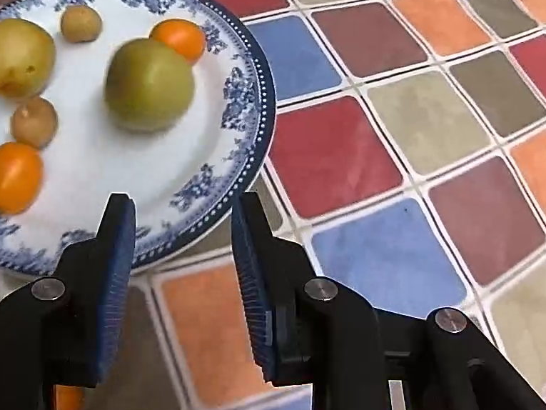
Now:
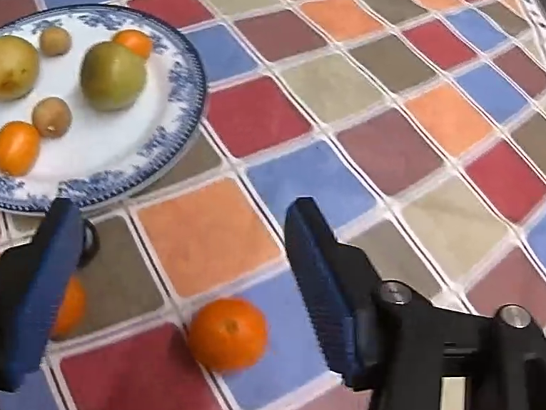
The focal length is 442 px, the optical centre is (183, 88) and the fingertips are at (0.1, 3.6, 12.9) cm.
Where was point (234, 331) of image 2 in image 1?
out of view
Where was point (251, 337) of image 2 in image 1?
out of view
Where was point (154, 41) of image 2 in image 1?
[208, 35]
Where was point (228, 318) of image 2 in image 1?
out of view
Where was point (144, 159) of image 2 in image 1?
[179, 214]
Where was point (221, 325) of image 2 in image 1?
out of view
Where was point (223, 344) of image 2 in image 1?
out of view
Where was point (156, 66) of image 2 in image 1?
[208, 72]
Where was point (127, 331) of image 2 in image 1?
out of view
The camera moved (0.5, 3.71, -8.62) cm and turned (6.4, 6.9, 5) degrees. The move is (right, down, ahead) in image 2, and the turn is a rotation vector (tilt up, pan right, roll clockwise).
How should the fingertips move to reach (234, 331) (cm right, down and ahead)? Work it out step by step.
In image 1: out of view, so can't triangulate
Estimated depth ≈ 18.1 cm
Right of the camera ≈ 2.4 cm
Down from the camera ≈ 11.2 cm
Offset = (right, down, depth) - fingertips = (2.4, 11.2, 18.1) - (0.1, 3.6, 12.9) = (2.3, 7.6, 5.2) cm
Between the fingers? no
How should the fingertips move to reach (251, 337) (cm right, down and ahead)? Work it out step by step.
In image 1: out of view, so can't triangulate
Estimated depth ≈ 18.0 cm
Right of the camera ≈ 3.2 cm
Down from the camera ≈ 11.6 cm
Offset = (right, down, depth) - fingertips = (3.2, 11.6, 18.0) - (0.1, 3.6, 12.9) = (3.1, 8.0, 5.1) cm
Between the fingers? no
